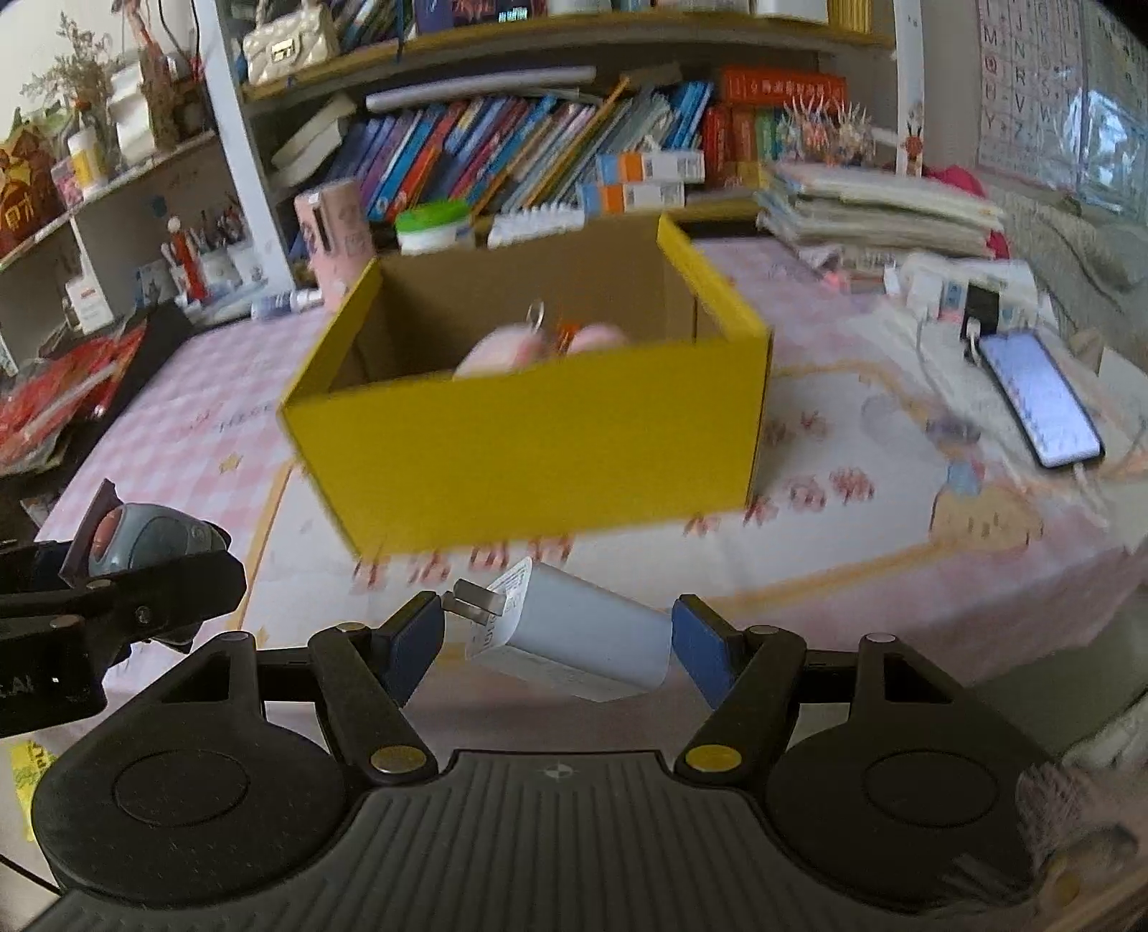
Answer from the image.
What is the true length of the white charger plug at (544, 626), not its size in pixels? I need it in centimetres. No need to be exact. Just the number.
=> 6
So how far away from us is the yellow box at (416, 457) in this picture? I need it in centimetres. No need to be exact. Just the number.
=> 26
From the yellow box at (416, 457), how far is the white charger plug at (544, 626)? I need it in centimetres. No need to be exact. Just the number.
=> 16
